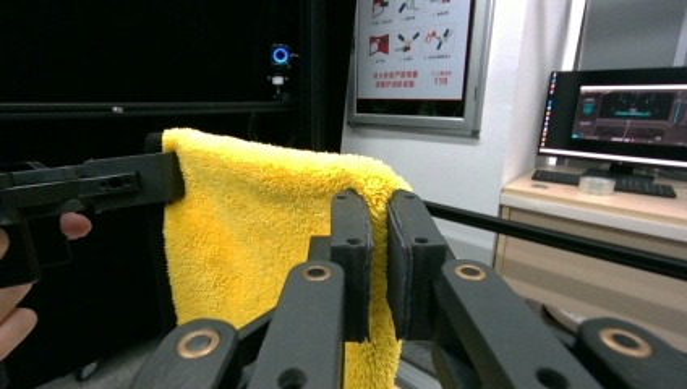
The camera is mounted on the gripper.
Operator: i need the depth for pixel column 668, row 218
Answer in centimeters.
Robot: I'd say 100.8 cm.
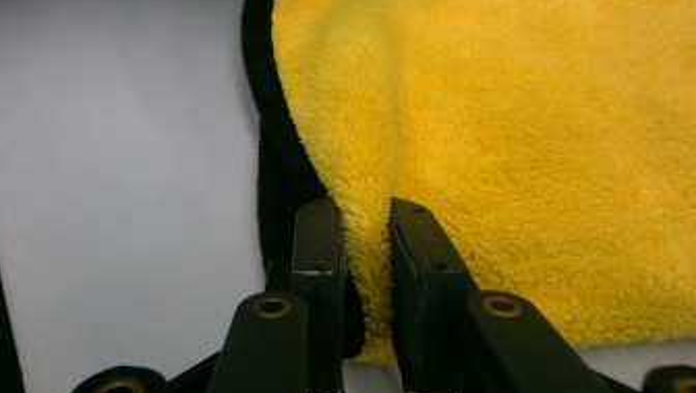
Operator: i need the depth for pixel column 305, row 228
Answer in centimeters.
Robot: I'd say 8.4 cm.
